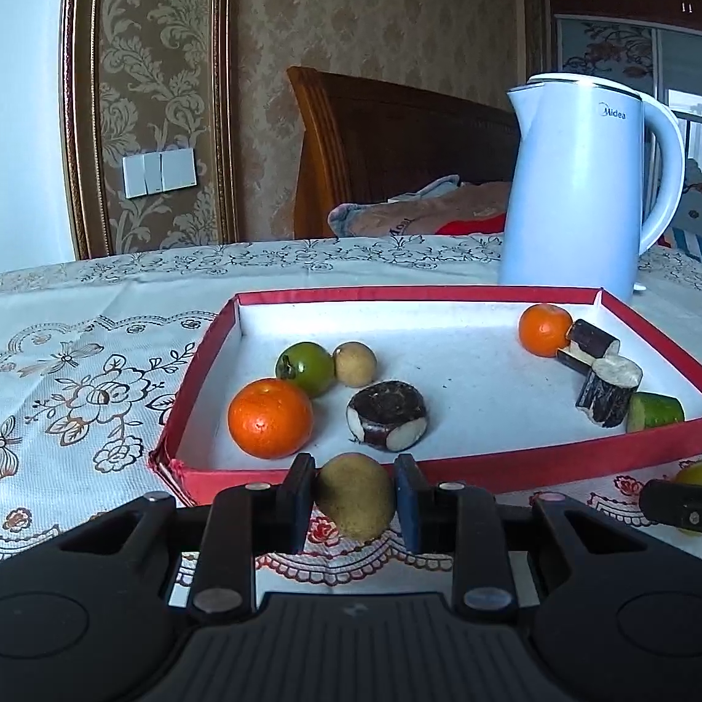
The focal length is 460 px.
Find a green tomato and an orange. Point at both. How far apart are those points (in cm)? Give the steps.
Green tomato: at (305, 362), depth ≈ 26.8 cm
Orange: at (271, 415), depth ≈ 21.7 cm
Gap across the image ≈ 2.7 cm
Depth gap = 26.8 − 21.7 = 5.1 cm
Distance = √(gap across the image² + depth gap²) = √(2.7² + 5.1²) = 5.8 cm
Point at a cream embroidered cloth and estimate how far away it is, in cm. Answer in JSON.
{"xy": [21, 396], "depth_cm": 27.8}
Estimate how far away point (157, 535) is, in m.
0.078
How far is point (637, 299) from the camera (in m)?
0.454
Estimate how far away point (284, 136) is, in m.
1.180
